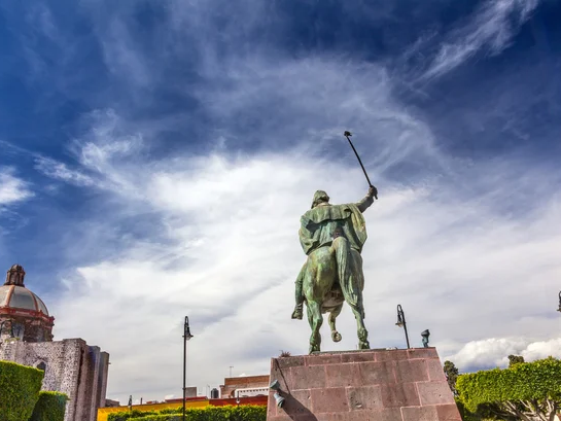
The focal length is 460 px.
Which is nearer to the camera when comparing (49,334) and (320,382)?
(320,382)

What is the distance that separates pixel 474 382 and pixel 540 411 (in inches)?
96.8

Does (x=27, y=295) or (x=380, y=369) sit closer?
(x=380, y=369)

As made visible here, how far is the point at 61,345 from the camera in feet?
137

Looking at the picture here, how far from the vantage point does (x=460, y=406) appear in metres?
20.8

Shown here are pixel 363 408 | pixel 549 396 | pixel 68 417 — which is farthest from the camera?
pixel 68 417

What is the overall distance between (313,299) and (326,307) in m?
0.50

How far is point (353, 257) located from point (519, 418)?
620 inches

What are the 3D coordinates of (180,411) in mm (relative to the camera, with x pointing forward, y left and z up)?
(25474, 5480, -11055)

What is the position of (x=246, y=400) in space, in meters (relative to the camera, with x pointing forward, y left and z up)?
(35.64, 2.60, -14.71)

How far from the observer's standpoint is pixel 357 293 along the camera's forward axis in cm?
675

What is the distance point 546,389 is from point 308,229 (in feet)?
44.3

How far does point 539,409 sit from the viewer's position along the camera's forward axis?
16.9 m

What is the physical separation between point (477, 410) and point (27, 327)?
139ft

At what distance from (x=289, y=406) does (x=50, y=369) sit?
139ft

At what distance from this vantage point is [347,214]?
7422 millimetres

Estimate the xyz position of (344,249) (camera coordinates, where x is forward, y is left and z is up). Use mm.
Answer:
(6880, -956, -587)

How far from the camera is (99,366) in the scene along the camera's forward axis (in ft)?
149

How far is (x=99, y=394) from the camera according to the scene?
45210 millimetres

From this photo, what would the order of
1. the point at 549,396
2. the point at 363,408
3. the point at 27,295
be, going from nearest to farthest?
1. the point at 363,408
2. the point at 549,396
3. the point at 27,295

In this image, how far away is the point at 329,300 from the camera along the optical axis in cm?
724

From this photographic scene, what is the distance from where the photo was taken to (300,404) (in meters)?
5.89

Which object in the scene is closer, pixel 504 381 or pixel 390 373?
pixel 390 373
